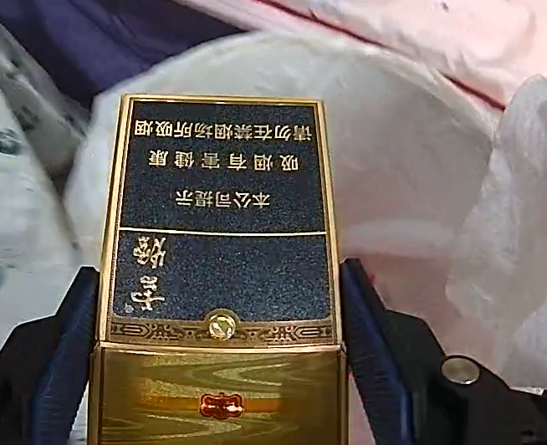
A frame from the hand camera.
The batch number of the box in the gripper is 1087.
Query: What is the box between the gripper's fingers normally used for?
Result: Holding cigarettes
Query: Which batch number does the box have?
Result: 1087
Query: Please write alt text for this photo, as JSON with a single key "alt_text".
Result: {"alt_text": "Gold-and-black box with upside-down Chinese lettering between two dark gripper fingers, in front of whitish plastic"}
Query: Depth of the gold-and-black cigarette box at (219, 283) from the viewer?
Result: Roughly 0.116 m.
Query: Quick one: the surface at (109, 261) or the surface at (56, 5), which is farther out from the camera?
Result: The surface at (56, 5).
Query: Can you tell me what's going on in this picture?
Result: A black gripper is around a gold-and-black box with upside-down Chinese text, with crumpled whitish plastic and pink fabric behind it.
Query: In this photo, does the surface at (279, 114) lie less than 0.2 m from the point the shot was taken from? True or false?
Result: True.
